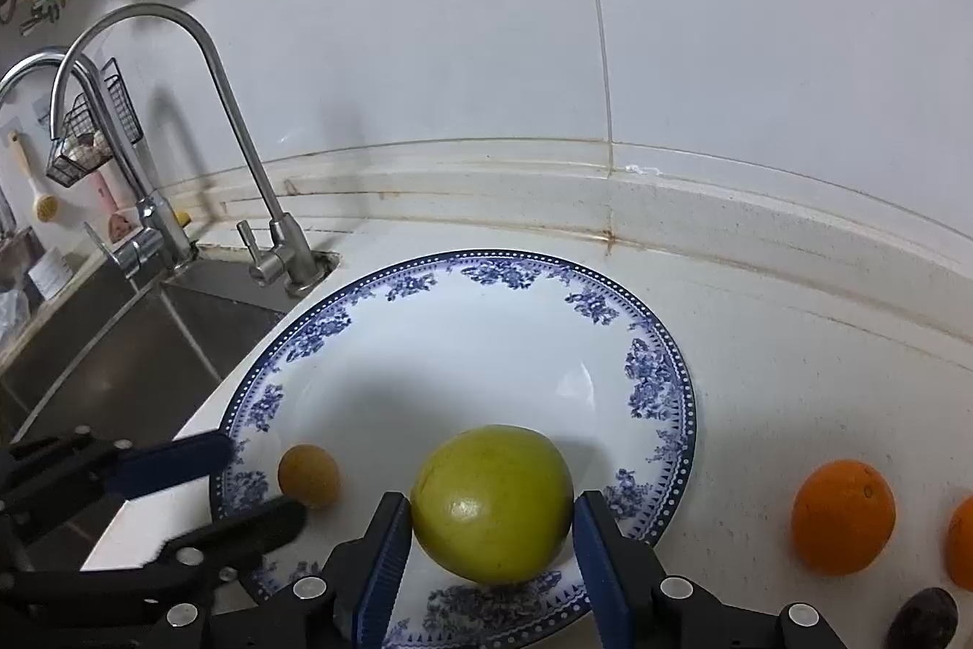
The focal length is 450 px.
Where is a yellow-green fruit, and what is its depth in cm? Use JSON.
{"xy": [494, 490], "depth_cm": 10.5}
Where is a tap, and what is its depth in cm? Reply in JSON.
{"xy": [289, 257], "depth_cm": 30.8}
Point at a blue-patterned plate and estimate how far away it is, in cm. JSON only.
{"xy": [430, 349], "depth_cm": 22.5}
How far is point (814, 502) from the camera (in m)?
0.115
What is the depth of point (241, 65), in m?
0.302
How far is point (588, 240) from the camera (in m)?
0.279
